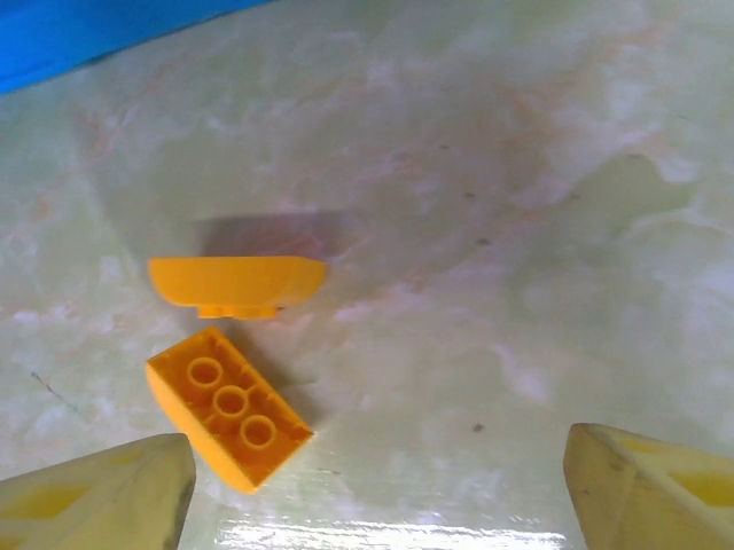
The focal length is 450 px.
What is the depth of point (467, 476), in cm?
17.1
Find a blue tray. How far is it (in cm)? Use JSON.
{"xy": [49, 37], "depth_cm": 18.1}
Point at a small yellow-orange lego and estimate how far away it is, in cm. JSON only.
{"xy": [218, 400], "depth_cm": 17.2}
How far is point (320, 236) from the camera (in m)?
0.191
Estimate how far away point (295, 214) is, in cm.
19.5
